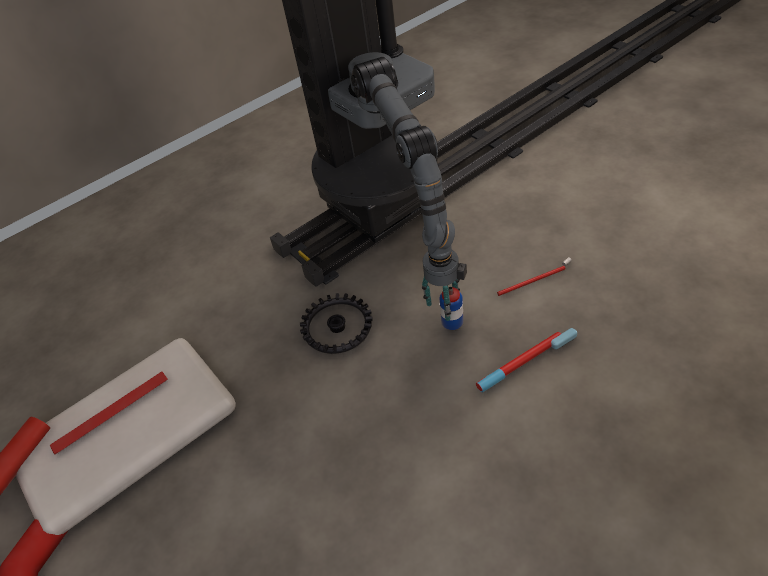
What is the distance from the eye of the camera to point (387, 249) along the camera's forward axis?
87.46 inches

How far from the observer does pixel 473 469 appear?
1.636m

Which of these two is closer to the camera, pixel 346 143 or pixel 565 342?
pixel 565 342

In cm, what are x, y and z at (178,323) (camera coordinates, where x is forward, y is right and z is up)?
(210.1, -68.4, -11.8)

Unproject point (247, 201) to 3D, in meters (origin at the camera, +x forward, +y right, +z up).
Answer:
(2.497, -0.540, 0.342)

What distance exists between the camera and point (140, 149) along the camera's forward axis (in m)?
2.774

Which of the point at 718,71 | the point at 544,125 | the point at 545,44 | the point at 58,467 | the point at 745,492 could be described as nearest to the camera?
the point at 745,492

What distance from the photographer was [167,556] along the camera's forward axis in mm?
1577

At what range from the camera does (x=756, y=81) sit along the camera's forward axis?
103.86 inches

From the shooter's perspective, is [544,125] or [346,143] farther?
[544,125]

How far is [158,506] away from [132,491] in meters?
0.096

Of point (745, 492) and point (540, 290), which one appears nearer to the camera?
point (745, 492)

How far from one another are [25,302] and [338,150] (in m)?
1.247

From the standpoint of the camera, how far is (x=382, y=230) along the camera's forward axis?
85.21 inches

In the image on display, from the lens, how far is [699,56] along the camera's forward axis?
2.816 meters

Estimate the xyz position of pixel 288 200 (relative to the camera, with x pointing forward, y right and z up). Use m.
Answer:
(2.471, -0.374, 0.342)

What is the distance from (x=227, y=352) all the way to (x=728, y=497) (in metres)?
1.436

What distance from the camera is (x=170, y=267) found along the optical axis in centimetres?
229.1

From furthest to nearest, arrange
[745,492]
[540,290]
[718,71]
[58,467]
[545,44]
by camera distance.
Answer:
[545,44], [718,71], [540,290], [58,467], [745,492]

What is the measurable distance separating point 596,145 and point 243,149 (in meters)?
1.470

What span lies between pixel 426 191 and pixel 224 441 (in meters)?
0.895

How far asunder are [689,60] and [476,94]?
0.955 meters

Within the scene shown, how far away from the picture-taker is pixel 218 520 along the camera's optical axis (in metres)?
1.624
